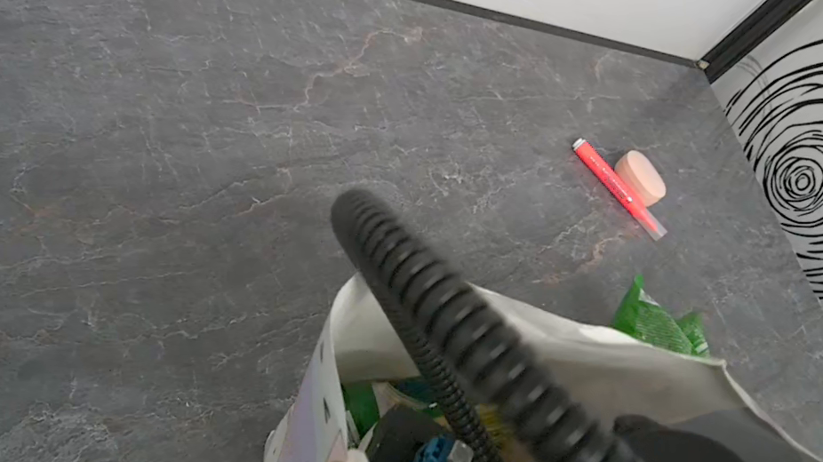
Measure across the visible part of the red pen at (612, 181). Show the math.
Real size: about 13.5 cm
Edge pixels: (576, 140), (662, 236)
Size in the image = sqrt((662 - 576)^2 + (236 - 140)^2) = 129 px
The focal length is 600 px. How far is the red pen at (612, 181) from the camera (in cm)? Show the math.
Depth = focal length * real size / size in the image = 600 * 13.5 / 129 = 62.8 cm
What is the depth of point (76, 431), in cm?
35.3
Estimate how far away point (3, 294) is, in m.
0.37
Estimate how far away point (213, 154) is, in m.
0.48
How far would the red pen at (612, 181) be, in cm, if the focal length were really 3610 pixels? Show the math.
Depth = focal length * real size / size in the image = 3610 * 13.5 / 129 = 377.8 cm
